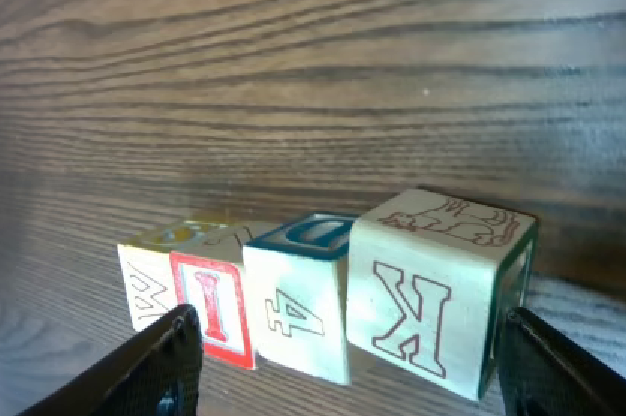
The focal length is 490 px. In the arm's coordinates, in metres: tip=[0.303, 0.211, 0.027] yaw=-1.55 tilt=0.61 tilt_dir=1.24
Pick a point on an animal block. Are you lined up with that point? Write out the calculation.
Animal block: pixel (439, 255)
Spot straight below the gripper: (368, 314)
Error right in the image ≈ 0.015 m
Error up in the image ≈ 0.017 m
Image right, in the arm's axes = (cos(yaw), sin(yaw)) = (cos(-1.55), sin(-1.55)) = (0.021, -1.000)
Image up, in the arm's axes = (-sin(yaw), cos(yaw)) = (1.000, 0.021)
Move = error right * image right + error up * image up = 0.015 * (0.021, -1.000) + 0.017 * (1.000, 0.021) = (0.017, -0.015) m
New position = tip + move = (0.303, 0.211) + (0.017, -0.015) = (0.320, 0.196) m
Length of the move = sqrt(0.017^2 + (-0.015)^2) = 0.023 m
Lined up (within 0.02 m)? 0.023 >= 0.02, so no
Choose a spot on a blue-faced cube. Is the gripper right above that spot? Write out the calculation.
Blue-faced cube: pixel (297, 259)
Spot straight below the gripper: (368, 314)
Error right in the image ≈ -0.019 m
Error up in the image ≈ 0.007 m
Image right, in the arm's axes = (cos(yaw), sin(yaw)) = (cos(-1.55), sin(-1.55)) = (0.021, -1.000)
Image up, in the arm's axes = (-sin(yaw), cos(yaw)) = (1.000, 0.021)
Move = error right * image right + error up * image up = -0.019 * (0.021, -1.000) + 0.007 * (1.000, 0.021) = (0.007, 0.019) m
New position = tip + move = (0.303, 0.211) + (0.007, 0.019) = (0.310, 0.230) m
Length of the move = sqrt(0.007^2 + 0.019^2) = 0.02025 m
Lined up (within 0.02 m)? 0.02025 >= 0.02, so no
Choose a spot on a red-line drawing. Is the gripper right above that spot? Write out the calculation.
Red-line drawing: pixel (482, 225)
Spot straight below the gripper: (368, 314)
Error right in the image ≈ 0.018 m
Error up in the image ≈ 0.019 m
Image right, in the arm's axes = (cos(yaw), sin(yaw)) = (cos(-1.55), sin(-1.55)) = (0.021, -1.000)
Image up, in the arm's axes = (-sin(yaw), cos(yaw)) = (1.000, 0.021)
Move = error right * image right + error up * image up = 0.018 * (0.021, -1.000) + 0.019 * (1.000, 0.021) = (0.019, -0.018) m
New position = tip + move = (0.303, 0.211) + (0.019, -0.018) = (0.322, 0.193) m
Length of the move = sqrt(0.019^2 + (-0.018)^2) = 0.026 m
Lined up (within 0.02 m)? 0.026 >= 0.02, so no
